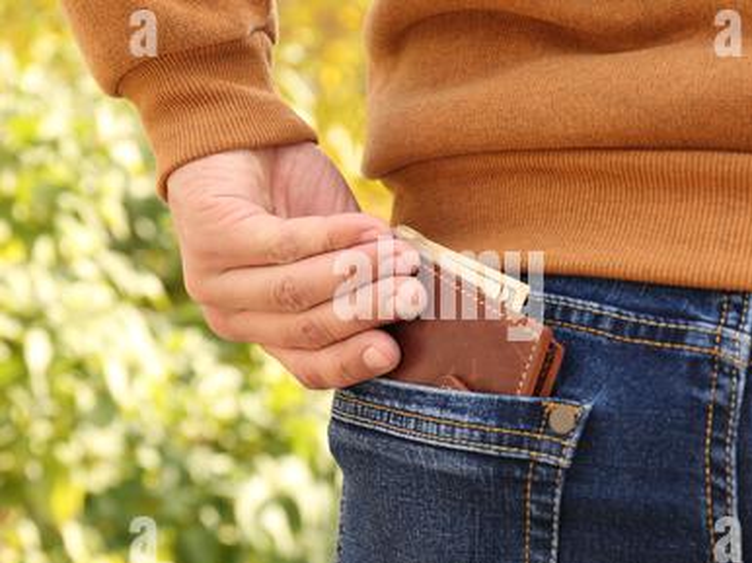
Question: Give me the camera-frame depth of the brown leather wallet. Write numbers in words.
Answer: one thousand one hundred eleven millimetres

